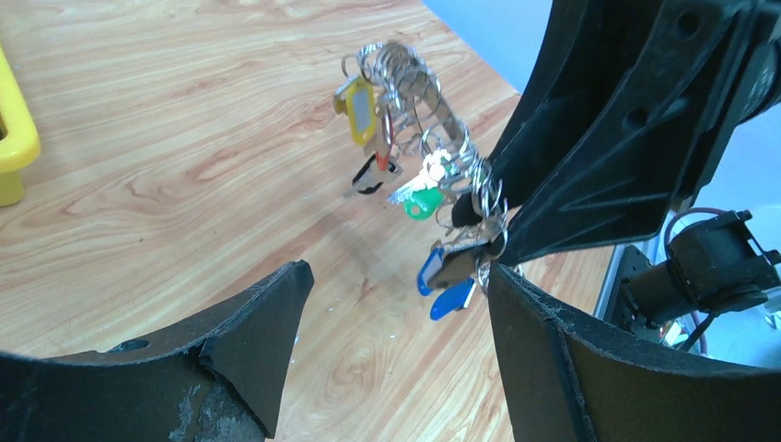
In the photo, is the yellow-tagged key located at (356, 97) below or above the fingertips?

Above

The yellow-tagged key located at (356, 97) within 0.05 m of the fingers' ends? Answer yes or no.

No

